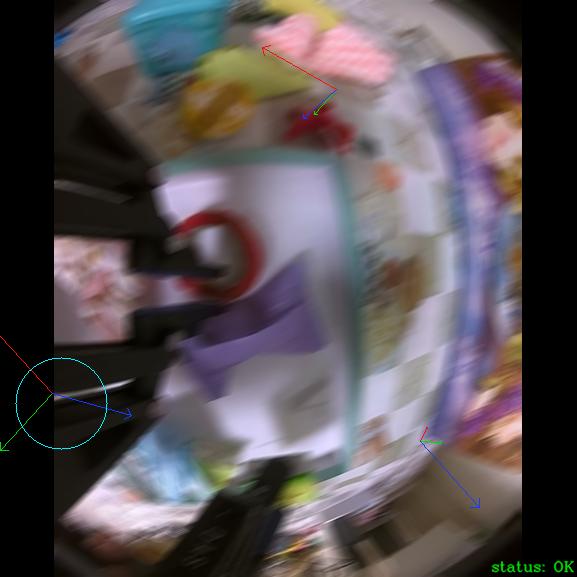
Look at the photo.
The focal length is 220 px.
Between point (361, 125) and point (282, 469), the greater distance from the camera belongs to point (361, 125).
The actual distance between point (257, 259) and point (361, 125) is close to 16 centimeters.
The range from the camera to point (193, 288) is 13 centimeters.
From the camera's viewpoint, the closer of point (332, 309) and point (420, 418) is point (332, 309).
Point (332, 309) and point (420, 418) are 25 centimeters apart.
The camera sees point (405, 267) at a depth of 18 centimeters.
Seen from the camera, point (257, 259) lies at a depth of 13 centimeters.
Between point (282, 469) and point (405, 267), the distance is 19 centimeters.
